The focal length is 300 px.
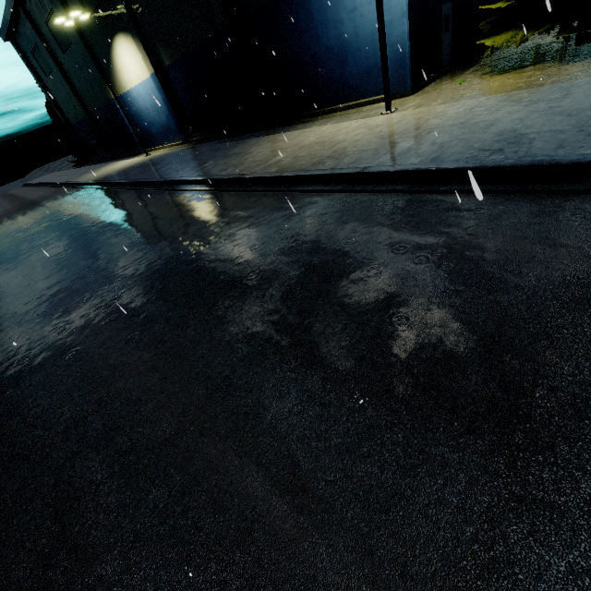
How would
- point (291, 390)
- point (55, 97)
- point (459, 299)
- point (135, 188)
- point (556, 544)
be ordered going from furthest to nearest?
1. point (55, 97)
2. point (135, 188)
3. point (459, 299)
4. point (291, 390)
5. point (556, 544)

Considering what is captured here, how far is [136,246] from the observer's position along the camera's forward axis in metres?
7.82

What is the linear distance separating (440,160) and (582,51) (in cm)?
1004

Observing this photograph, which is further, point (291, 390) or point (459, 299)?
point (459, 299)

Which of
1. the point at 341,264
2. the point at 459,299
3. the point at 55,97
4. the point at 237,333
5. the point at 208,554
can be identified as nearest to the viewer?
the point at 208,554

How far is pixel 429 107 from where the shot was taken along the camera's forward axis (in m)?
9.39

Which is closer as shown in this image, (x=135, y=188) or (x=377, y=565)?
(x=377, y=565)

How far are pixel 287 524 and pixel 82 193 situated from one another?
80.9ft

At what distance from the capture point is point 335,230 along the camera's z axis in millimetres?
5258

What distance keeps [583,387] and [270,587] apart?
2561 millimetres

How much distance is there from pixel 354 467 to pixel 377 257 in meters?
2.84

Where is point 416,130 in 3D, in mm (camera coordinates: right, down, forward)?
(3176, -4345, 7789)

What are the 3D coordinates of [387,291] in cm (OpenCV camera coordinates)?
(112, -5, 361)

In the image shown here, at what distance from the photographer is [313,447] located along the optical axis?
2400 mm

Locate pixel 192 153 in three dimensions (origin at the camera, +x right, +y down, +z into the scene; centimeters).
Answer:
(-615, -846, 1764)

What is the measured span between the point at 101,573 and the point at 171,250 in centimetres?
577

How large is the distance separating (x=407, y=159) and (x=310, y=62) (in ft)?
42.4

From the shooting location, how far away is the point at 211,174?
36.6ft

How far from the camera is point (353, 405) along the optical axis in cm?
258

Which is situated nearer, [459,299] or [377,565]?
[377,565]

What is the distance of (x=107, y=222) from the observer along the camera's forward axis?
36.2 feet

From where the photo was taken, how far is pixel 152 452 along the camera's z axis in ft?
9.15

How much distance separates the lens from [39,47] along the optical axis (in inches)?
1342
